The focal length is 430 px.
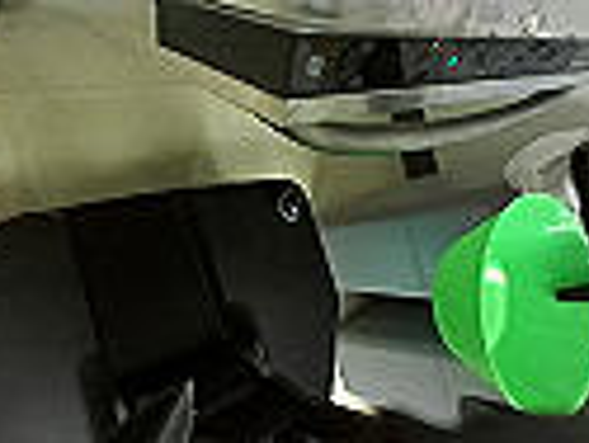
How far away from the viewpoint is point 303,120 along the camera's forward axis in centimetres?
35.3

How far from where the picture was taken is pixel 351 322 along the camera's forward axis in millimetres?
1201

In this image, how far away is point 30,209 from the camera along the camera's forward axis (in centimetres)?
74.4

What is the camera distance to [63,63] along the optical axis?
795 mm

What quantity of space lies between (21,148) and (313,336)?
0.630m

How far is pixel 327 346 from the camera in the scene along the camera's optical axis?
2.444ft

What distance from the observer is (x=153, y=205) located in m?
0.655

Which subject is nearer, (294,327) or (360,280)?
(294,327)

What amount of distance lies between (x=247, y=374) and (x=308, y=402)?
11.0 cm

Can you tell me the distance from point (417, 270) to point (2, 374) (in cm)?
74.4

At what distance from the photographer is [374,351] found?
3.516 ft

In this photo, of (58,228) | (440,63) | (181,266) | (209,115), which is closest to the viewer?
(440,63)

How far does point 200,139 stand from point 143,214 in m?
0.374

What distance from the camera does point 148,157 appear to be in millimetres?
891

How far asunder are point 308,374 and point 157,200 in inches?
14.75

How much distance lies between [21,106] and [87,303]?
1.526ft

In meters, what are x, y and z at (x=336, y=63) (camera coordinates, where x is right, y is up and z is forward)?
(0.033, 0.124, 0.340)

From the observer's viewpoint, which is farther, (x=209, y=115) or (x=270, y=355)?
(x=209, y=115)

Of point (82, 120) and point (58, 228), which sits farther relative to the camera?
point (82, 120)

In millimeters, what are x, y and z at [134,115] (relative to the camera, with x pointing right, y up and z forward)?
(-339, 225, 878)

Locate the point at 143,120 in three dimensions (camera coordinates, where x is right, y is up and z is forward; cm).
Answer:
(-32.3, 21.7, 89.1)

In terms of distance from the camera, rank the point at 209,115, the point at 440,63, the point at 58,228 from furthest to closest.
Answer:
the point at 209,115 → the point at 58,228 → the point at 440,63

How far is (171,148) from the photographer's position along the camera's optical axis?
925 millimetres
